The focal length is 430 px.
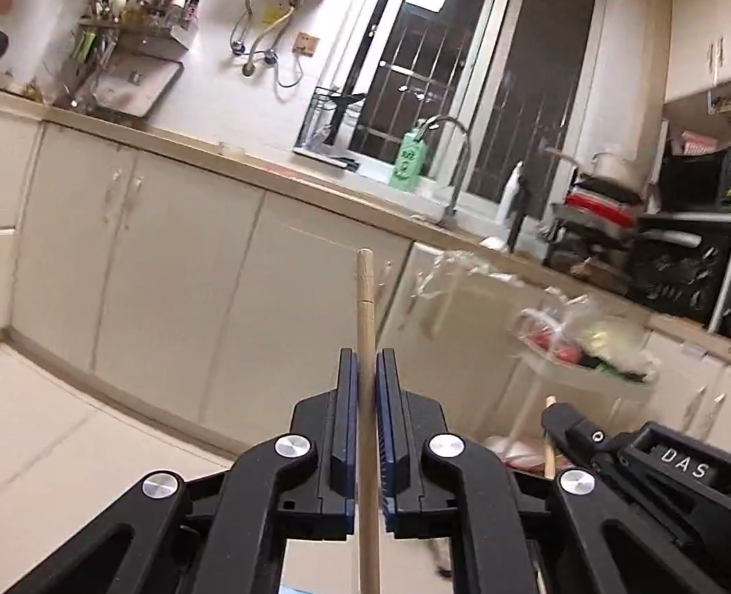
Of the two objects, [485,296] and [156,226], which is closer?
[485,296]

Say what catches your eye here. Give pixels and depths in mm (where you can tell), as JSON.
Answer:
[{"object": "cream base cabinets", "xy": [169, 275], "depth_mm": 1025}, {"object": "green bottle", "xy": [408, 156], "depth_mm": 1543}, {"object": "barred window", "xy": [453, 81]}, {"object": "pale wooden chopstick", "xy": [367, 426]}]

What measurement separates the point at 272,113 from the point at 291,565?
4.824 feet

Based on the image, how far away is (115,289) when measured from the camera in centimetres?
103.0

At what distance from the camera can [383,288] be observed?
1.034m

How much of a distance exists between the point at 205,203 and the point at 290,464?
3.358 ft

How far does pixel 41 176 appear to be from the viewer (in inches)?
37.71

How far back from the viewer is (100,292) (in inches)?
40.60

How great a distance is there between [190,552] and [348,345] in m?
0.995

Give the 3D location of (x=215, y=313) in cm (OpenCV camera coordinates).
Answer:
(-38.3, 4.8, 104.6)

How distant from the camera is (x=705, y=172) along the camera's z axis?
1.135 m

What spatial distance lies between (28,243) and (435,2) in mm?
1827

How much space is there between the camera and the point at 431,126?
155.1 cm

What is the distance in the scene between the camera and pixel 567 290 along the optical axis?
3.243ft

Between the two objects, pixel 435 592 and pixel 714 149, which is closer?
pixel 435 592

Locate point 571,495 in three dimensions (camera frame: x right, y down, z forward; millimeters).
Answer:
(38, 38, 66)

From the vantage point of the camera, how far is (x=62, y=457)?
81.3 centimetres

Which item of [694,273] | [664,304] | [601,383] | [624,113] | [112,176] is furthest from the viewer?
[624,113]
